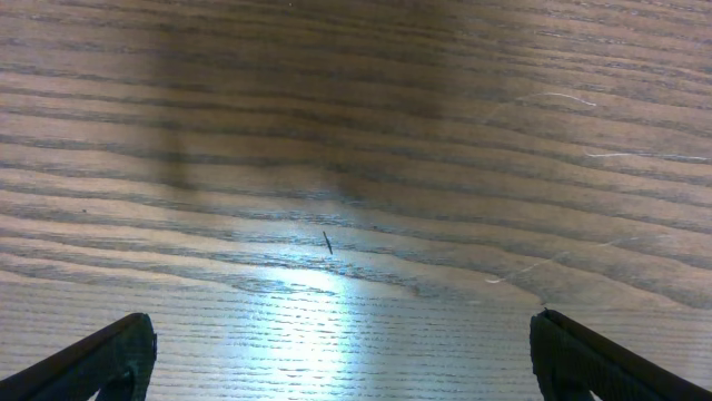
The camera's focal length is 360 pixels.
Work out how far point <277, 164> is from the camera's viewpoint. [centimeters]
Around 14.8 cm
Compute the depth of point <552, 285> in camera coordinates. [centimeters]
Around 17.0 cm
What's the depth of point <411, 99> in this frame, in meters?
Around 0.148 m
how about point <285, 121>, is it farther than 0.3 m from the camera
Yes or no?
No
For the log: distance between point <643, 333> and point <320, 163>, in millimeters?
Around 182 mm
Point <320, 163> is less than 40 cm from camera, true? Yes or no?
Yes
